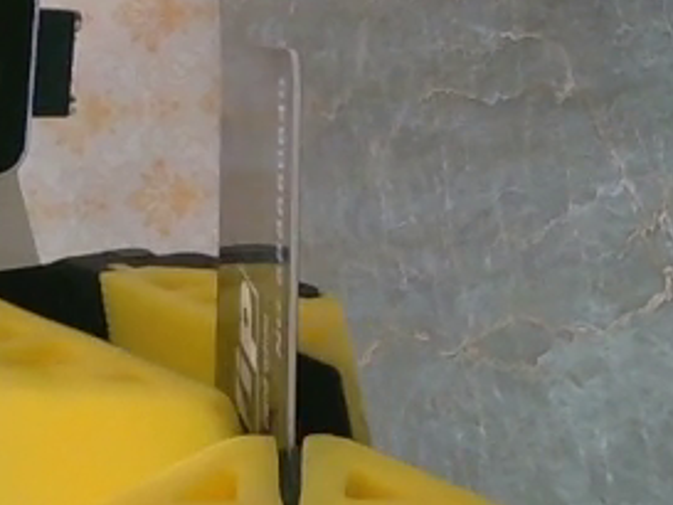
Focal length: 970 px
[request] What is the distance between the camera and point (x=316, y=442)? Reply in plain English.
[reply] The camera is 0.092 m from point (x=316, y=442).
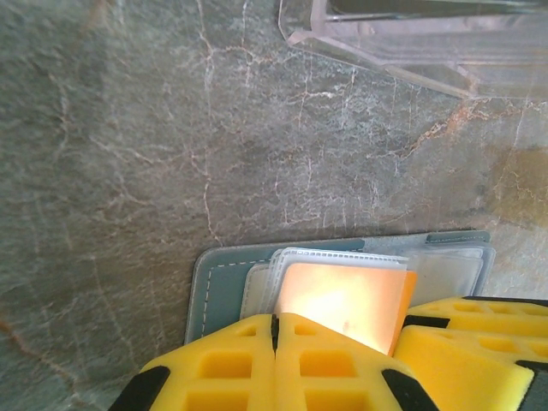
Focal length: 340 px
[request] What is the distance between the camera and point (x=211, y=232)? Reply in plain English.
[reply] The camera is 0.080 m from point (x=211, y=232).
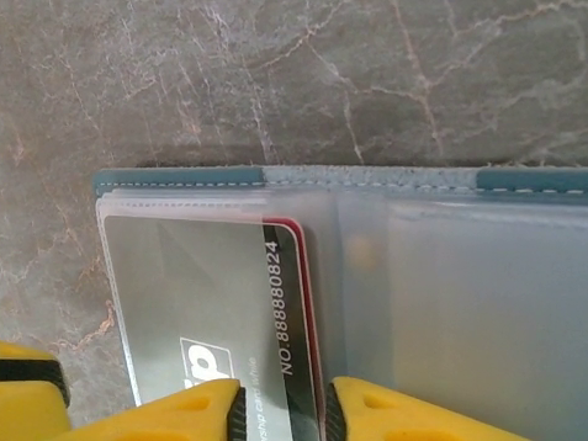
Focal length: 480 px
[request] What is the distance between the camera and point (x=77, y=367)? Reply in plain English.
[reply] The camera is 0.185 m from point (x=77, y=367).
